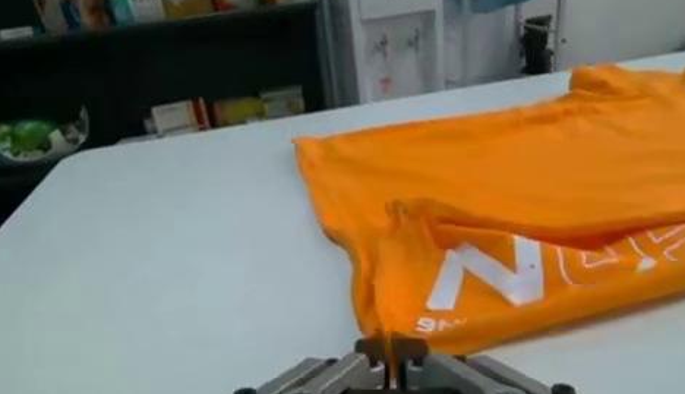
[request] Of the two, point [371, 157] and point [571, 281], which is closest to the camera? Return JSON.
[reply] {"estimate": "point [571, 281]"}
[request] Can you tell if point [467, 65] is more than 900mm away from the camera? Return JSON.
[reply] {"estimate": true}
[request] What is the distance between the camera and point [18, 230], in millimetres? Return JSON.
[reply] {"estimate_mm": 414}
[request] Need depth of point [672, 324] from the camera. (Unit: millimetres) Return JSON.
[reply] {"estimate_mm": 222}
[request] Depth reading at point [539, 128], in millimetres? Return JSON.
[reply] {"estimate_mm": 463}
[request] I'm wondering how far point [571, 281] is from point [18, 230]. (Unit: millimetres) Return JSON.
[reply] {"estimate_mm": 429}
